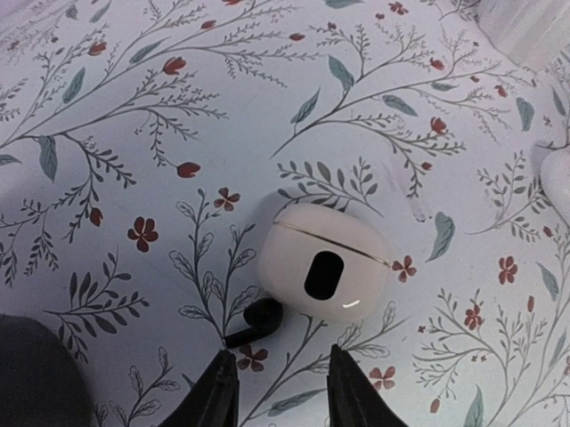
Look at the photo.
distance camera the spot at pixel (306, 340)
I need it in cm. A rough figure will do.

13 cm.

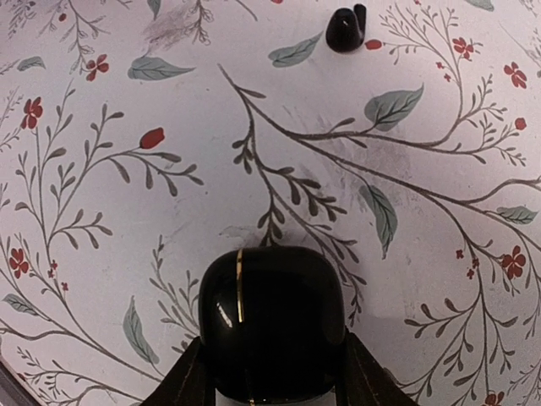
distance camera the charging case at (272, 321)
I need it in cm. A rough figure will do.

7 cm.

